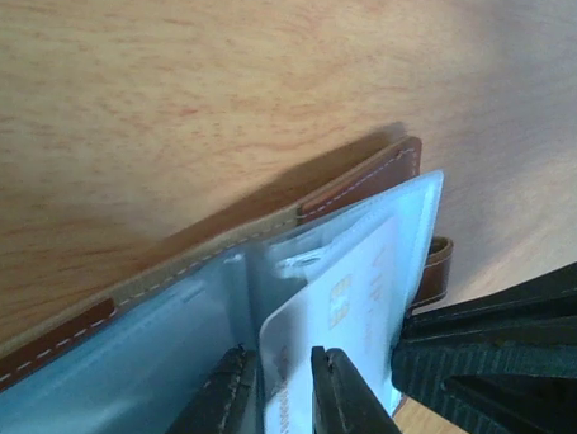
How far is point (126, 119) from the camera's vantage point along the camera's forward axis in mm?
79

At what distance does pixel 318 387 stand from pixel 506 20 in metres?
0.17

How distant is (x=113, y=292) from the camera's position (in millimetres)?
83

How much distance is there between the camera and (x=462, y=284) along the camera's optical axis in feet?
0.72

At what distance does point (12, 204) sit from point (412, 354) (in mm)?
117

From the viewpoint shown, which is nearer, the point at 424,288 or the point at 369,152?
the point at 369,152

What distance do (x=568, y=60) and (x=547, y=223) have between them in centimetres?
10.2

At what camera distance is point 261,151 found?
10.5 cm

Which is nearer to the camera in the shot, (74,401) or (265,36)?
(74,401)

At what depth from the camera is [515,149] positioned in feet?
0.78

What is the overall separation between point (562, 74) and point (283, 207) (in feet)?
0.77

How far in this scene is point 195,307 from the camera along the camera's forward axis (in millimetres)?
90

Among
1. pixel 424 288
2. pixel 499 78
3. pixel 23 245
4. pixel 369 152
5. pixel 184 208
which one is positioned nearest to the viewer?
pixel 23 245

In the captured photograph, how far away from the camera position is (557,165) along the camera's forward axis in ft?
1.01

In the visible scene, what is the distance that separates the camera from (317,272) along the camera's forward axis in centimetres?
10.3

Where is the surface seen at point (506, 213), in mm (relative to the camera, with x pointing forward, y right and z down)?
(247, 108, -2)

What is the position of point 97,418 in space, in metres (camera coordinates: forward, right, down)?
(0.079, -0.030, 0.032)

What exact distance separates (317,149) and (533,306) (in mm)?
87

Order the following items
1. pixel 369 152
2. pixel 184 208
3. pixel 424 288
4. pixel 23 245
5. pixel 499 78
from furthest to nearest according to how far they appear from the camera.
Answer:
pixel 499 78, pixel 424 288, pixel 369 152, pixel 184 208, pixel 23 245

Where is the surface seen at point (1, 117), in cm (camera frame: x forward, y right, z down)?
(6.5, -3.9, -1.3)

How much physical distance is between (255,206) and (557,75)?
23.2 cm

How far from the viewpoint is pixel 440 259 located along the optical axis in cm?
16.1

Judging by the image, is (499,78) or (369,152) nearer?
(369,152)
